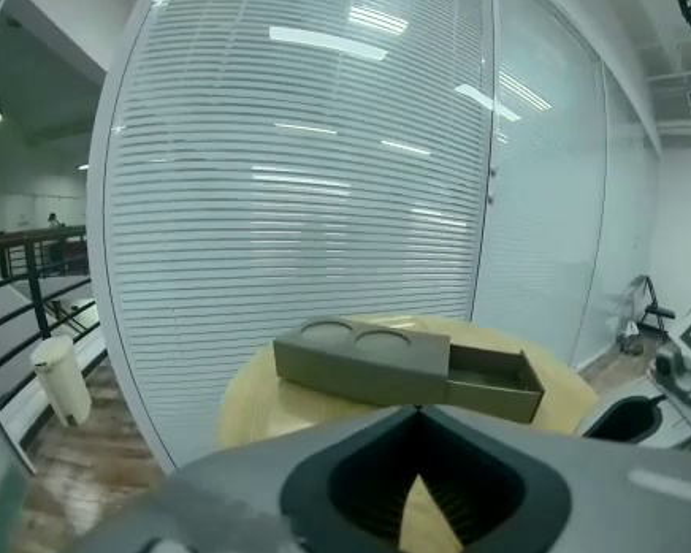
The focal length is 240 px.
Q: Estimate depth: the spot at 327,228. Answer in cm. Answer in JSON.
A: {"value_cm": 62.8}
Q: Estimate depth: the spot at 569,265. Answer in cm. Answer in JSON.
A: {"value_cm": 90.9}
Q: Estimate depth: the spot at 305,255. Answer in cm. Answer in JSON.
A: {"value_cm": 63.0}
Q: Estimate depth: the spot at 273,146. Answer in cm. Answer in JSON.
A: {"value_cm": 55.4}
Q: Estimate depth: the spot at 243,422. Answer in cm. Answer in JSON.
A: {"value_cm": 27.2}
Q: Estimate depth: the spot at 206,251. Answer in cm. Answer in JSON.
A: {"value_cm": 57.4}
